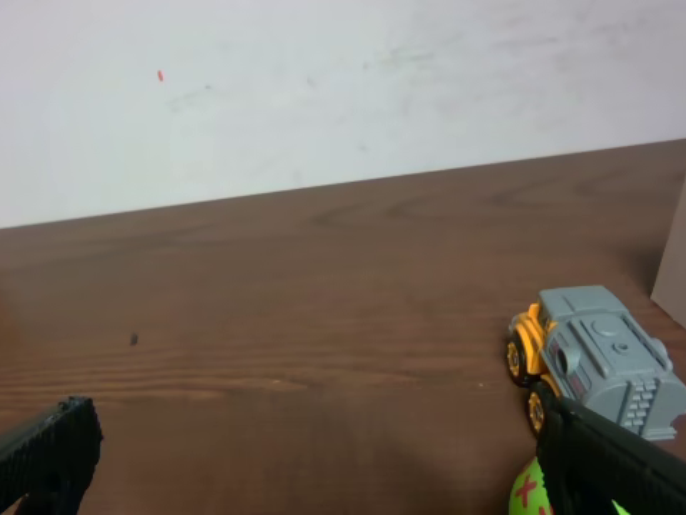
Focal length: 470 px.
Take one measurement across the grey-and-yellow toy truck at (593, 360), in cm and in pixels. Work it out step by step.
Real size ≈ 9.6 cm
Opposite edges: (506, 355), (673, 366)
Apparent size = sqrt((673 - 506)^2 + (366 - 355)^2) = 167 px
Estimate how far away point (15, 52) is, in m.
0.521
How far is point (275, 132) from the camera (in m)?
0.567
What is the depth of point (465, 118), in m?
0.553
